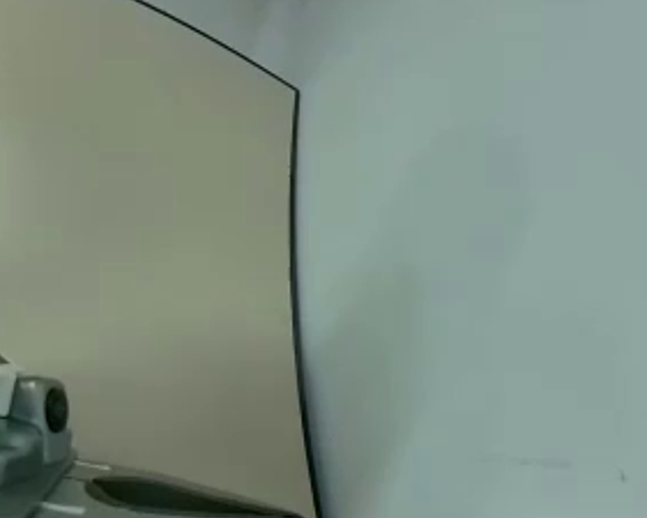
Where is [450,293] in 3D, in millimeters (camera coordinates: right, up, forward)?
(175, -44, 473)

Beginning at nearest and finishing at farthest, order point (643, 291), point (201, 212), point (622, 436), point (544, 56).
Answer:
point (622, 436) → point (643, 291) → point (544, 56) → point (201, 212)

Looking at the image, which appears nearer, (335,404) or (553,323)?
(553,323)

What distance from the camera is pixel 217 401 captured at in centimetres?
55.7

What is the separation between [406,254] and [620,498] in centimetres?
46.2

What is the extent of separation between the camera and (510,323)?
0.392 m

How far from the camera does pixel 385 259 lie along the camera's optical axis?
1.911 ft

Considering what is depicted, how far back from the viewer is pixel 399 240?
57.1 centimetres

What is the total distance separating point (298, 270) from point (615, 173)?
0.595 m

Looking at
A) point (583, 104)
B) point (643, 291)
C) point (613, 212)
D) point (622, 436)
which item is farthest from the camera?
point (583, 104)

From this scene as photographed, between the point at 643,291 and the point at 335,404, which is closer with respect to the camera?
the point at 643,291

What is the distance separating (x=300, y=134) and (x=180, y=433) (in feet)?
2.263

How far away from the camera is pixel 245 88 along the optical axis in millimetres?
850

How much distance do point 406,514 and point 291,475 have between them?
8.51 inches

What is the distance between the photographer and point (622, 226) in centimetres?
31.5

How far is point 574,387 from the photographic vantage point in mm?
306

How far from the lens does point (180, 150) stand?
70.0cm

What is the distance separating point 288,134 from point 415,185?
416 mm

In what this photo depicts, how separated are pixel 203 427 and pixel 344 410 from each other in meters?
0.230

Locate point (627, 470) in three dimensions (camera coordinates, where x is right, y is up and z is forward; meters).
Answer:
(0.317, -0.219, 0.227)

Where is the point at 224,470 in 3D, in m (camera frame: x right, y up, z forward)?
(-0.177, -0.313, 0.507)

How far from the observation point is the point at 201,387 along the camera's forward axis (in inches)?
21.82

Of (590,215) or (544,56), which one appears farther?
(544,56)
